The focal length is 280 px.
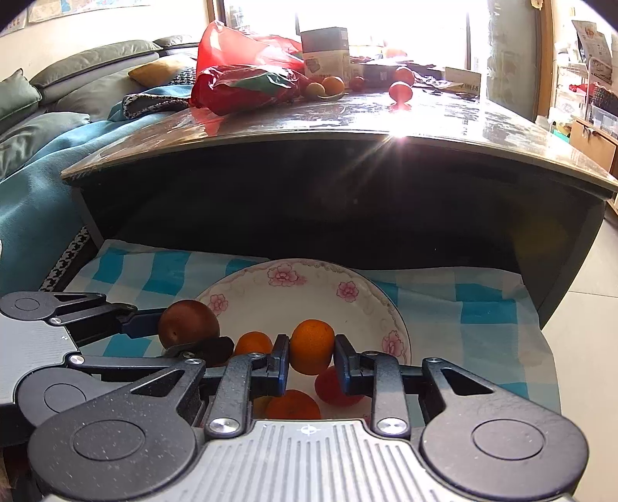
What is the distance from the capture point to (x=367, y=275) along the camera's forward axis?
0.26 meters

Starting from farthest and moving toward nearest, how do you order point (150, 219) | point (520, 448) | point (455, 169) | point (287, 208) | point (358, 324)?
point (150, 219) > point (287, 208) > point (358, 324) > point (455, 169) > point (520, 448)

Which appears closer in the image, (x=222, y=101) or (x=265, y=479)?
(x=265, y=479)

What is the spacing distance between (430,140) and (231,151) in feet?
0.50

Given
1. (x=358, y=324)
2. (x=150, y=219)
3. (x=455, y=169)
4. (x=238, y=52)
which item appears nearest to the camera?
(x=455, y=169)

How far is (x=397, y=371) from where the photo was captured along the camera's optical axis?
84 millimetres

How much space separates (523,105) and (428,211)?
265.1 centimetres

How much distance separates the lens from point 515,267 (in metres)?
0.23

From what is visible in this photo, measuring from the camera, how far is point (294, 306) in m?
0.24

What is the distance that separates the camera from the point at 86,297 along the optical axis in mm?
148

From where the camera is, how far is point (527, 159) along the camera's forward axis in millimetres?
145

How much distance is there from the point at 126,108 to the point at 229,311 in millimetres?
625

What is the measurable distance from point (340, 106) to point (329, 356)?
9.92 inches

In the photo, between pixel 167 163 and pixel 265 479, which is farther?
pixel 167 163

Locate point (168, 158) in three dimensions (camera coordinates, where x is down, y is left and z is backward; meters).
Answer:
(-0.106, 0.130, -0.227)

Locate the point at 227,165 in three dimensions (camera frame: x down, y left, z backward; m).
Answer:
(-0.091, 0.069, -0.223)

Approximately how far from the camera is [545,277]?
0.723 ft

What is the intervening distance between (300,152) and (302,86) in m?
0.18

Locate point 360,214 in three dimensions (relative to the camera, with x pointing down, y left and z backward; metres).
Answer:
(-0.048, -0.042, -0.233)

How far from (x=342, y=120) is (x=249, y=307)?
176 millimetres

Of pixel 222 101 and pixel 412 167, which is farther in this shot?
pixel 222 101

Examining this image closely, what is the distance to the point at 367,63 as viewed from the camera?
1.387 feet

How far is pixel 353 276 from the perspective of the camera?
9.03 inches
